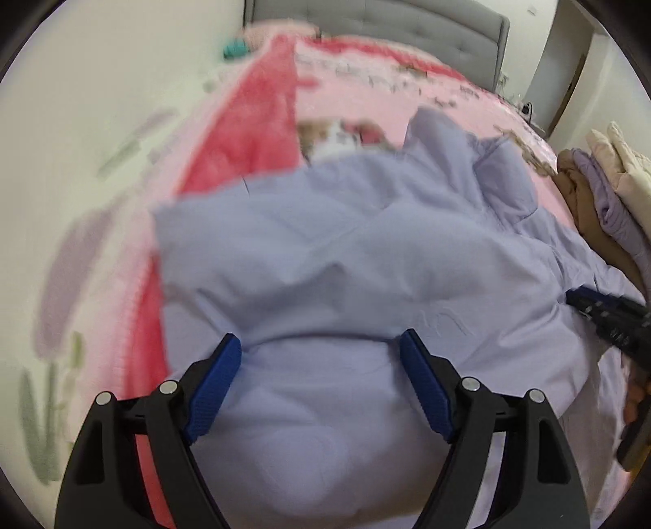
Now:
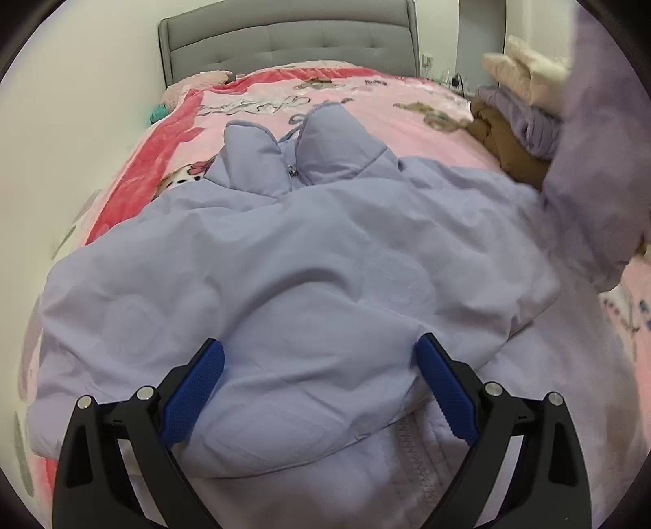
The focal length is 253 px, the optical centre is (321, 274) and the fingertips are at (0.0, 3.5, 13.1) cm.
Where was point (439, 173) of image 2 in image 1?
[554, 229]
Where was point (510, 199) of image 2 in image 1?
[591, 266]
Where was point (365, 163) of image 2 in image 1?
[532, 210]
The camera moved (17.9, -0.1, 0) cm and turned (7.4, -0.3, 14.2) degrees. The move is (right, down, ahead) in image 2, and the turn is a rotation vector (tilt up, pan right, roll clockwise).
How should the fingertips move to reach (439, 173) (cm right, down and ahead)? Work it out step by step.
In image 1: (554, 229)
Lens distortion: too large to triangulate
Depth ≈ 23.5 cm
Right of the camera ≈ 12.7 cm
Down from the camera ≈ -10.8 cm
From the fingertips = (right, down, depth) - fingertips = (12.7, -10.8, 23.5) - (0.0, 3.5, 13.1) = (12.7, -14.3, 10.4) cm
Is that point where the fingertips would close? no
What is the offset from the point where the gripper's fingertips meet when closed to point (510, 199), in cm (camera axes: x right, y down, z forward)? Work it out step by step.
In image 1: (591, 266)
Lens distortion: too large to triangulate
Depth ≈ 20.0 cm
Right of the camera ≈ 19.8 cm
Down from the camera ≈ -7.8 cm
From the fingertips = (right, down, depth) - fingertips = (19.8, -7.8, 20.0) - (0.0, 3.5, 13.1) = (19.8, -11.3, 6.9) cm
Is that point where the fingertips would close? no
